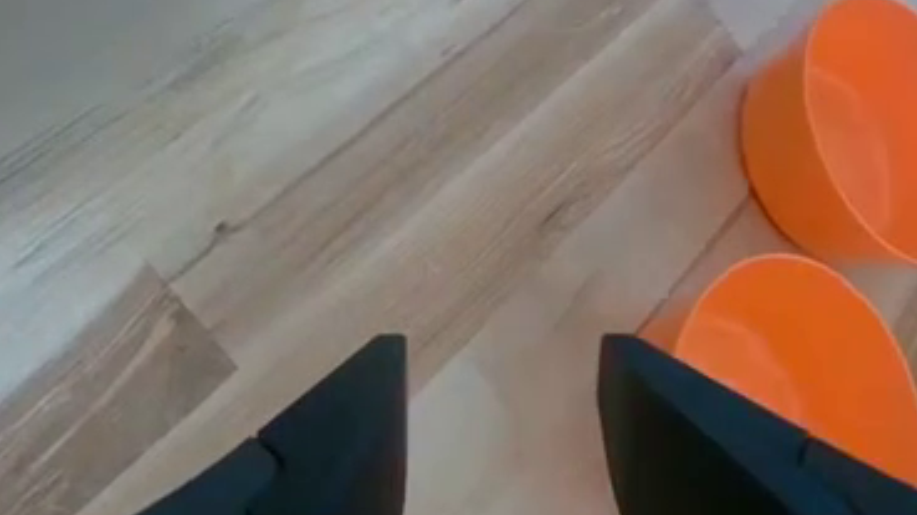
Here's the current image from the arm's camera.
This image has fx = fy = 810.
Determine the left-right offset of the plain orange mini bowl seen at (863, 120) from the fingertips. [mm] 193 millimetres right
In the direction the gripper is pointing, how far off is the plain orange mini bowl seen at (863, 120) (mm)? 283 millimetres
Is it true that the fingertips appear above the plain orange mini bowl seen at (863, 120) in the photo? no
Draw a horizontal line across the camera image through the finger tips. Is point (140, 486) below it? yes
